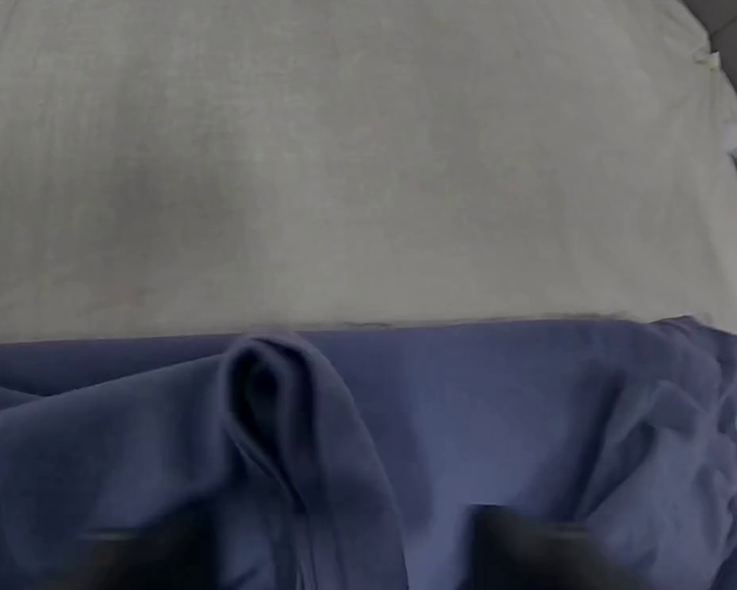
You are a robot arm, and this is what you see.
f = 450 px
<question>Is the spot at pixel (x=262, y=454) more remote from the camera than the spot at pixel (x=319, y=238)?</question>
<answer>nope</answer>
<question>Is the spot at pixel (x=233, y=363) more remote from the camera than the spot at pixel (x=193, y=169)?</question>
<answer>nope</answer>
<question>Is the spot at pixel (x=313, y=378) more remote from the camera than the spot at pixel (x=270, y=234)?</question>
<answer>nope</answer>
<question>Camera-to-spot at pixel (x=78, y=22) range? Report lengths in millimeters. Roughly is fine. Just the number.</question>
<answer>141</answer>
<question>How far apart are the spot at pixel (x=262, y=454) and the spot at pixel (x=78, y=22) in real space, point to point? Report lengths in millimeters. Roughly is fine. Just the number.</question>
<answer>186</answer>
